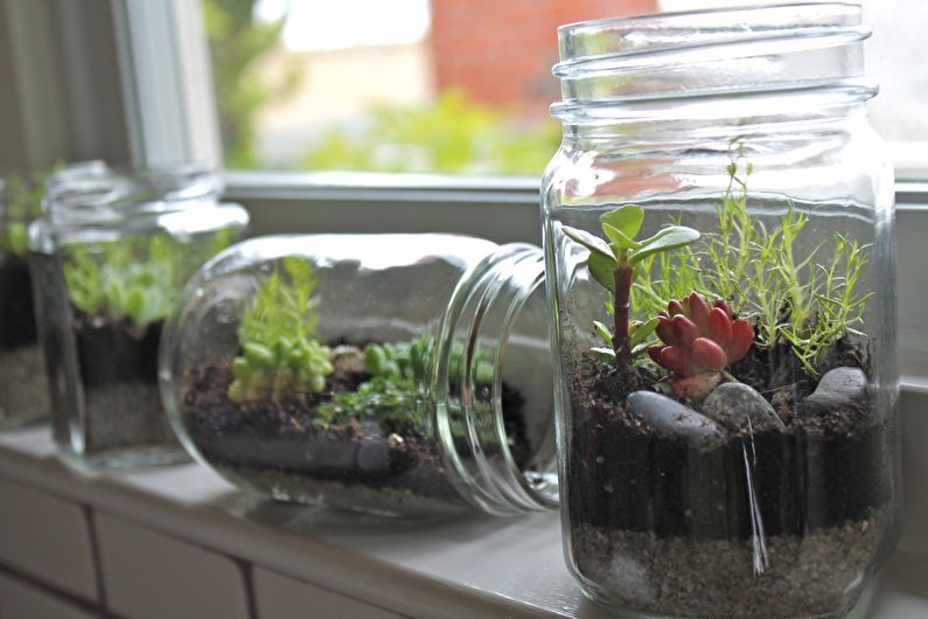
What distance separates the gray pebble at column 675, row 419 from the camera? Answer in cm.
45.8 cm or so.
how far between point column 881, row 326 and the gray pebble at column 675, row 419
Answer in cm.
My estimate is 7.2 cm.
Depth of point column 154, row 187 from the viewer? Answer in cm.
Somewhere near 68.0 cm.
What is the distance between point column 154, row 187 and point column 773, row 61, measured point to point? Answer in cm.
I'd say 29.9 cm.
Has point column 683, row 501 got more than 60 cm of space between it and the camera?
no
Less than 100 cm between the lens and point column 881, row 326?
yes
